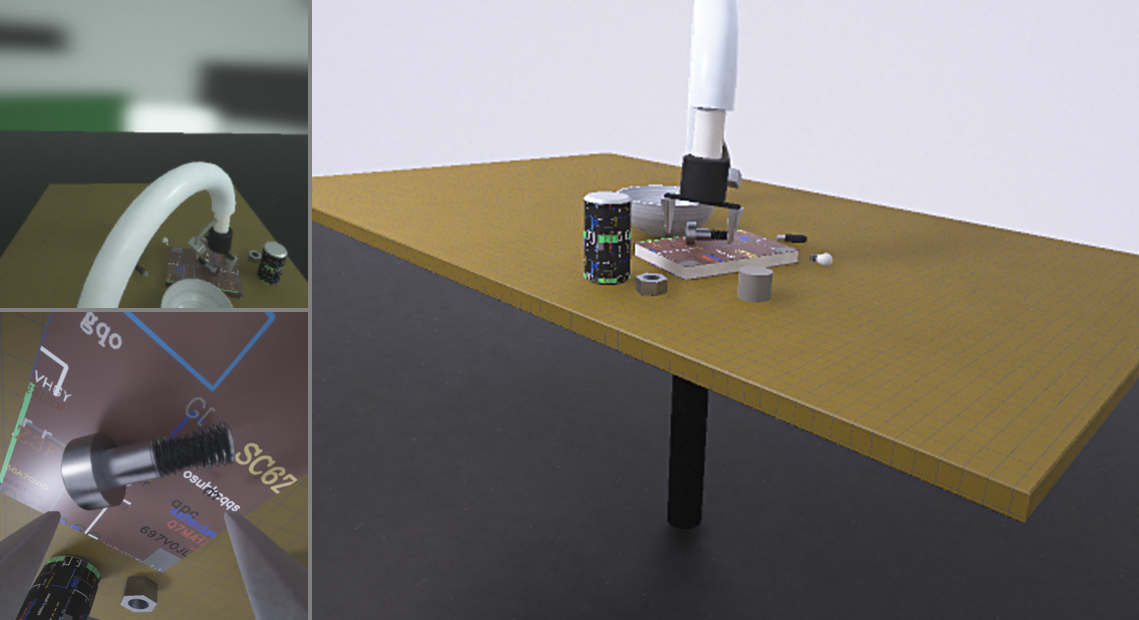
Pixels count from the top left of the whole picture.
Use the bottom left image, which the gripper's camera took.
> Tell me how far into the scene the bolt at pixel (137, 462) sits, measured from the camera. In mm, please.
77 mm.
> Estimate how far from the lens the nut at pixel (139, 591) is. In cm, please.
19.6 cm.
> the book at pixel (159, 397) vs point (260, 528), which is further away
Point (260, 528).
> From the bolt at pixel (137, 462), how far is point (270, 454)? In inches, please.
3.0 in.
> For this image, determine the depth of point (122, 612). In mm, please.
262 mm.
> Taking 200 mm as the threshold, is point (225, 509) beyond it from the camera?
Nope.
